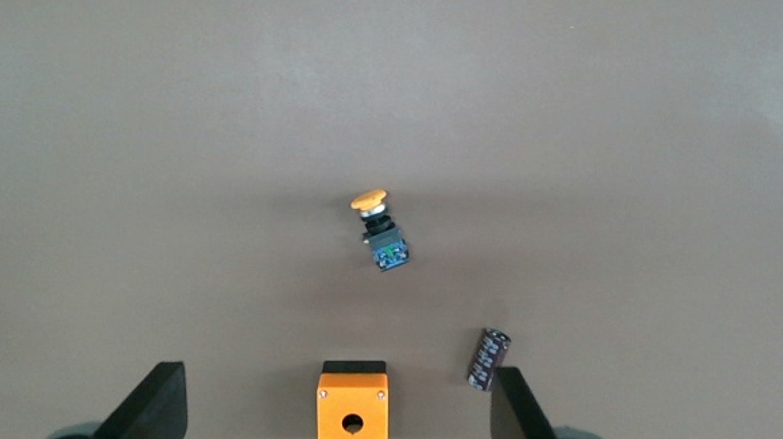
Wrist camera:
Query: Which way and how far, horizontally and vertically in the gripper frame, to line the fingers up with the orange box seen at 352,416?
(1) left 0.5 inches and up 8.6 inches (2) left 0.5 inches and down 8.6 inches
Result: (2) left 0.5 inches and down 8.6 inches
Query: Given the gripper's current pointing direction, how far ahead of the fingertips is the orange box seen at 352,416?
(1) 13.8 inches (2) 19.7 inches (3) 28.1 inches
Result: (1) 13.8 inches
